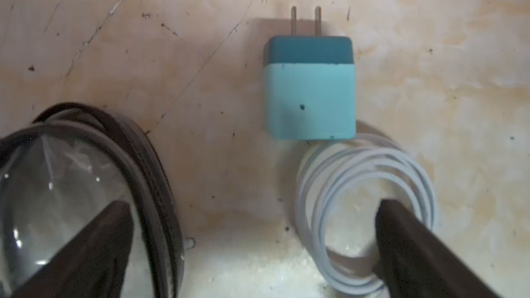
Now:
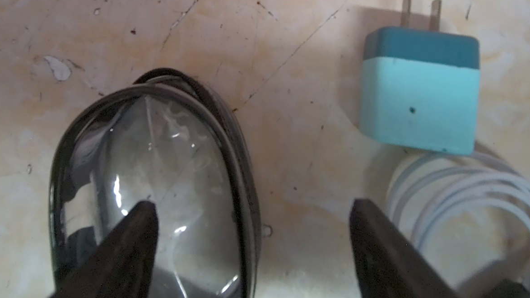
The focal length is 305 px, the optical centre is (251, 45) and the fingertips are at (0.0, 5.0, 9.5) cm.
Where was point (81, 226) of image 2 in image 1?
out of view
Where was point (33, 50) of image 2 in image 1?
out of view
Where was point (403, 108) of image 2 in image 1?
[295, 106]
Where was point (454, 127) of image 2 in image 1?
[337, 116]
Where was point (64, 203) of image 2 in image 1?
out of view
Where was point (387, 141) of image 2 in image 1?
[285, 138]
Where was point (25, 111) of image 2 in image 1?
out of view
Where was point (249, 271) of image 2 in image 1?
[165, 295]
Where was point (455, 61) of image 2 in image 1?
[334, 59]
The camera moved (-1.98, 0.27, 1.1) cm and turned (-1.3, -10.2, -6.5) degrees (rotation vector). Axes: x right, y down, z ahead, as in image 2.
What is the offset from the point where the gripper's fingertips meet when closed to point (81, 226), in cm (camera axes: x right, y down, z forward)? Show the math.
In image 1: out of view, so can't triangulate
Depth ≈ 11.8 cm
Right of the camera ≈ -6.6 cm
Down from the camera ≈ 6.6 cm
From the fingertips = (right, down, depth) - fingertips = (-6.6, 6.6, 11.8) - (0.0, 5.0, 9.5) = (-6.6, 1.6, 2.3) cm
Between the fingers? no
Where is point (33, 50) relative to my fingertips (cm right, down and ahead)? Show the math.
In image 1: out of view, so can't triangulate
Depth ≈ 15.7 cm
Right of the camera = (x - centre x) * depth / focal length = (33 - 251) * 15.7 / 305 = -11.2 cm
Down from the camera = (y - centre y) * depth / focal length = (50 - 45) * 15.7 / 305 = 0.3 cm
From the fingertips = (right, down, depth) - fingertips = (-11.2, 0.3, 15.7) - (0.0, 5.0, 9.5) = (-11.2, -4.7, 6.2) cm
Between the fingers? no
